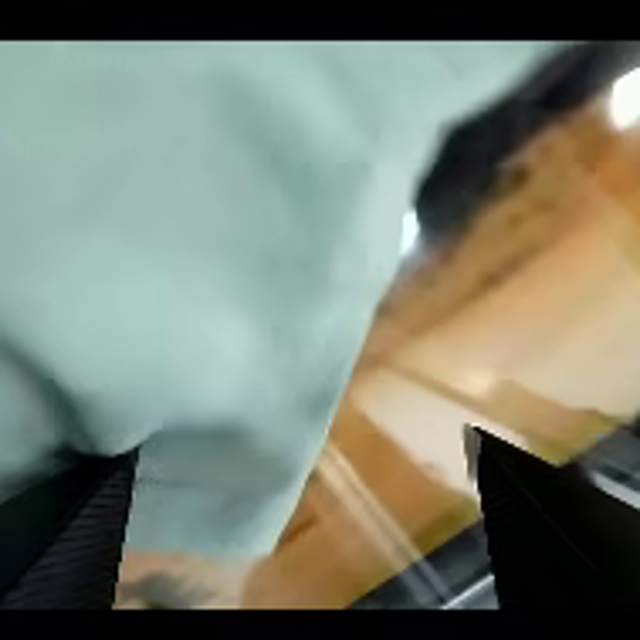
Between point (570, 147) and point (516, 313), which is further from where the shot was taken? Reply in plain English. point (516, 313)
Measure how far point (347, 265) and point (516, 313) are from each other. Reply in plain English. About 8.0 cm apart.
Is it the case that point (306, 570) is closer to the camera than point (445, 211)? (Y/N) N
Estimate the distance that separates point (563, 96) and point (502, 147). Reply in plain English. They're about 1.8 cm apart.
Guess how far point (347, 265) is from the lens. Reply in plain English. Close to 17.7 cm.
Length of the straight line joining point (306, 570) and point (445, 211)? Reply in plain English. The distance is about 14.9 cm.
